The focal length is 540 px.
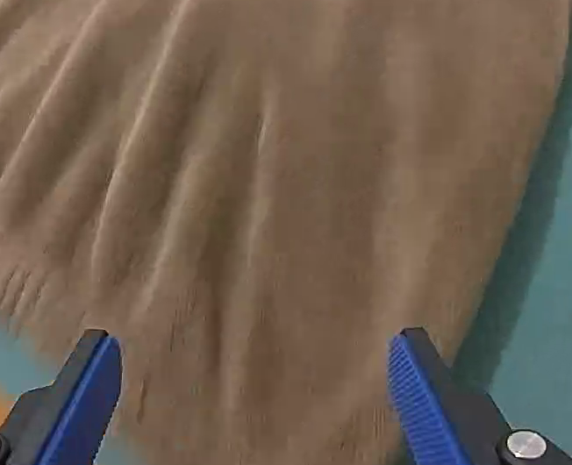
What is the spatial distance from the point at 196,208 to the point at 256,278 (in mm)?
41

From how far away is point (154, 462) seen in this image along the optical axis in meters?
0.183

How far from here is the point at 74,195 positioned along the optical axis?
24.4 cm

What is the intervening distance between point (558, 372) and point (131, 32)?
0.911ft

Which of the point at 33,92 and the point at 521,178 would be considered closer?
the point at 521,178

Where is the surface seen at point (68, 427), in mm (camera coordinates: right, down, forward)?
(-37, 34, 84)

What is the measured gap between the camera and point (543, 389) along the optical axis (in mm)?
178

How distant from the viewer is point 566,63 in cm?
24.7

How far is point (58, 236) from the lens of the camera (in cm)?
23.6

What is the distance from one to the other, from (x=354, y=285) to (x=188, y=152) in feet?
0.320

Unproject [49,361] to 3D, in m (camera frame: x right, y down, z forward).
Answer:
(-0.100, 0.057, 0.211)

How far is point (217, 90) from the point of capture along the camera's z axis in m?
0.253

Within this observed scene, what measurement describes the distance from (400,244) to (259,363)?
7.0cm

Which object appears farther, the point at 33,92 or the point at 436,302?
the point at 33,92

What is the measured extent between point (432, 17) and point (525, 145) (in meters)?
0.089

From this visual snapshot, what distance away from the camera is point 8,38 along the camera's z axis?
0.315 m

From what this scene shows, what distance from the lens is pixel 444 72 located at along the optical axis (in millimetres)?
242

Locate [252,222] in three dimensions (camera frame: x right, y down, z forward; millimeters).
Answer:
(-14, -4, 220)

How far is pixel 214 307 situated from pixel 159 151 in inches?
3.20

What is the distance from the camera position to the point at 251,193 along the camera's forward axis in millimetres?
227
